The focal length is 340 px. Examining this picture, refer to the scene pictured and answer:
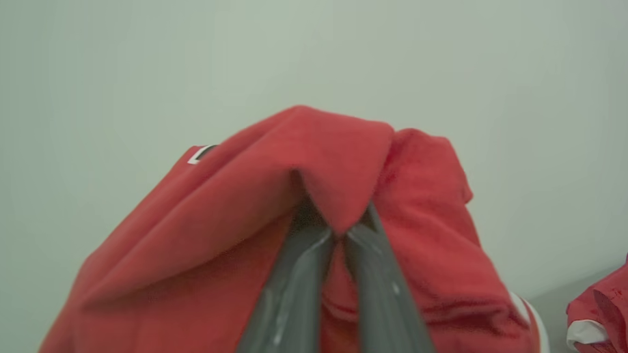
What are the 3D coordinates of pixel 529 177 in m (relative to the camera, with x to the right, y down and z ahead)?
(0.480, 0.004, 0.706)

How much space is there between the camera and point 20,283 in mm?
455

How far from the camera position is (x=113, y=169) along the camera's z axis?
482mm

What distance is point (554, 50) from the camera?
26.22 inches

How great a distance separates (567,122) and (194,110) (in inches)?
29.92

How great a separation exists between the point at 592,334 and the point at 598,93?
56.4 cm

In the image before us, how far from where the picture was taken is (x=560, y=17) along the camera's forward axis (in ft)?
2.177

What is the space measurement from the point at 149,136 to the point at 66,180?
0.122 meters

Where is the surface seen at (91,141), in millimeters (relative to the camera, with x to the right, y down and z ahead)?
(-304, -48, 469)

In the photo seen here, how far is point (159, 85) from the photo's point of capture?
479 millimetres

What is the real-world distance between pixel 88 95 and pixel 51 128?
64 millimetres

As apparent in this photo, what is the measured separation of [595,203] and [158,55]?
3.209 feet

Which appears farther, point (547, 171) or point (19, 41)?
point (547, 171)

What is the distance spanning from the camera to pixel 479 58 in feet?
2.021

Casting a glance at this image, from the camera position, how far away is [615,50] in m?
0.711

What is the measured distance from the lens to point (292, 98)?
0.533 metres

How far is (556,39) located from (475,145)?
30.4 cm

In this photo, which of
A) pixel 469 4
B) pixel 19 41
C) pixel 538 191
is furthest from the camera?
pixel 538 191

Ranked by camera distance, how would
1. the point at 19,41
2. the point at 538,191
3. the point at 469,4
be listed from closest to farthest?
1. the point at 19,41
2. the point at 469,4
3. the point at 538,191

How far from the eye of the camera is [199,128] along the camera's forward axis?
1.651ft

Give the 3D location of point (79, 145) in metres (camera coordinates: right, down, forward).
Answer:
(-0.319, -0.043, 0.466)

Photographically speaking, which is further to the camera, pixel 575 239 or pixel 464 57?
pixel 575 239
